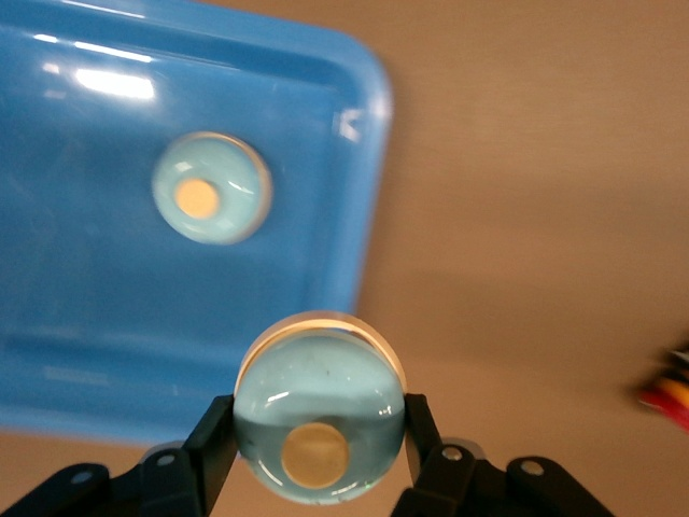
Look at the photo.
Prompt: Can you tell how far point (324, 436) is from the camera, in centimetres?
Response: About 12.1 cm from the camera.

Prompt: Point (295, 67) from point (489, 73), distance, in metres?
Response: The distance is about 0.113 m.

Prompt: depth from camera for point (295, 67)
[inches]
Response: The depth is 8.9 in.

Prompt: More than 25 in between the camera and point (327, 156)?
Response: No.

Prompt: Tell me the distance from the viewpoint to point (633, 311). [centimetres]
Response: Approximately 29.3 cm.

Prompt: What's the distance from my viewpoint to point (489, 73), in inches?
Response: About 9.6 in from the camera.

